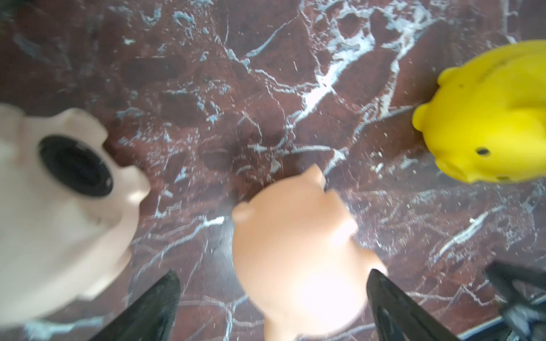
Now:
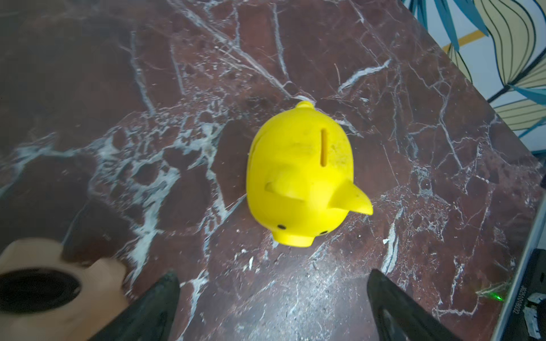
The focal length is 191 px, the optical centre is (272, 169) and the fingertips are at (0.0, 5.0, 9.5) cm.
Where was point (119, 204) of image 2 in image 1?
[316, 40]
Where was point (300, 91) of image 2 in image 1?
[516, 33]
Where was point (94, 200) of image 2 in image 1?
[300, 20]
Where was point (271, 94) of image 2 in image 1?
[492, 16]
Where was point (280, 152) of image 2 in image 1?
out of view
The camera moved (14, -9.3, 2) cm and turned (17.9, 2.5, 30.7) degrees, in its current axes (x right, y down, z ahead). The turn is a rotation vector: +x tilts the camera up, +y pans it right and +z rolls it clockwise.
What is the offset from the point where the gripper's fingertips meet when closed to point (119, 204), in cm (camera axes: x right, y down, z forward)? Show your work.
Match in image 1: (316, 40)
Lens distortion: small
Corrected for the turn = (316, 40) rotated by (-17.9, -2.5, -30.7) degrees = (255, 110)
Parallax in x = 255 - 119 = 136 px
Pixels from centre = 255 - 272 = -17 px
Depth = (focal length × move right - pixels from centre × move ahead) / parallax = (191 × 14 - (-17) × 2) / 136 = (2674 - (-34)) / 136 = 2708 / 136 = 19.9 cm
Right of the camera ≈ -15.9 cm
Down from the camera ≈ 3.4 cm
Offset = (right, down, depth) - fingertips = (-15.9, 3.4, 19.9) - (0.0, 5.0, 9.5) = (-15.9, -1.6, 10.4) cm
Between the fingers? no
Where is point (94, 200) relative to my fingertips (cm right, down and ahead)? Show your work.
Match in image 1: (300, 20)
Lens distortion: small
Corrected for the turn = (300, 20) rotated by (-17.9, -2.5, -30.7) degrees = (235, 104)
Parallax in x = 235 - 94 = 141 px
Pixels from centre = 235 - 272 = -37 px
Depth = (focal length × move right - pixels from centre × move ahead) / parallax = (191 × 14 - (-37) × 2) / 141 = (2674 - (-74)) / 141 = 2748 / 141 = 19.5 cm
Right of the camera ≈ -18.2 cm
Down from the camera ≈ 2.9 cm
Offset = (right, down, depth) - fingertips = (-18.2, 2.9, 19.5) - (0.0, 5.0, 9.5) = (-18.2, -2.1, 10.0) cm
Between the fingers? no
